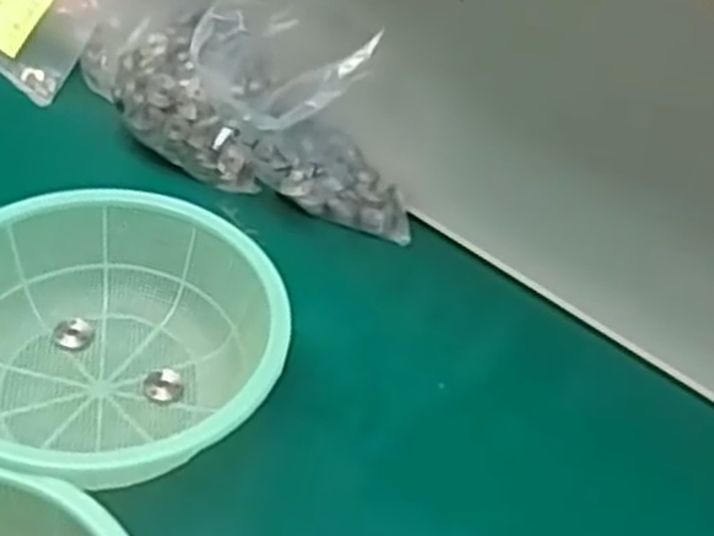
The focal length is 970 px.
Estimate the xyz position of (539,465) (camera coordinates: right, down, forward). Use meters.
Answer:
(0.096, 0.104, 0.526)

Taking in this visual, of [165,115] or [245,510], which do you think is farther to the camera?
[165,115]

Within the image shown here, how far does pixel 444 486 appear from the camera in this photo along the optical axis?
51.3 cm

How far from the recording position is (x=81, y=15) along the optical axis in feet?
2.299

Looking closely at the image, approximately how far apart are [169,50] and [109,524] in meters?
0.352

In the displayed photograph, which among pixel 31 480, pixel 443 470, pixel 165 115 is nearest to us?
pixel 31 480

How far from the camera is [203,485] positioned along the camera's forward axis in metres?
0.478

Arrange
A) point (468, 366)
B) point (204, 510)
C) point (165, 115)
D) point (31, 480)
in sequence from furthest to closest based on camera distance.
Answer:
1. point (165, 115)
2. point (468, 366)
3. point (204, 510)
4. point (31, 480)

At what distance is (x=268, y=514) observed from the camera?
1.575 ft

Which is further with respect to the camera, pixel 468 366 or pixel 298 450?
pixel 468 366

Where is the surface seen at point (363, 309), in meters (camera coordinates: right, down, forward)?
(0.004, 0.025, 0.599)

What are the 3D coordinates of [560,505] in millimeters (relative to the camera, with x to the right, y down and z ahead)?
(103, 121, 511)

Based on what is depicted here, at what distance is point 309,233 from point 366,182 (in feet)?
0.175

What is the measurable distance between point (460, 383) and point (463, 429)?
0.107 ft

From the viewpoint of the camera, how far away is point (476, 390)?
1.834 feet

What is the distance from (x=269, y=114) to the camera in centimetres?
54.3

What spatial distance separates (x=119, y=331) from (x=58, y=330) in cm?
3.4

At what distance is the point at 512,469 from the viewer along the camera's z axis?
52.3cm

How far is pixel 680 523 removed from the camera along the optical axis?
1.667 feet

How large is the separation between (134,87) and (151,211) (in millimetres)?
132

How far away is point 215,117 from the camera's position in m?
0.633

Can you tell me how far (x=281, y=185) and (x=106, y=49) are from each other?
181 mm

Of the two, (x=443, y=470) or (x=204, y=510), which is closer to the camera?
(x=204, y=510)
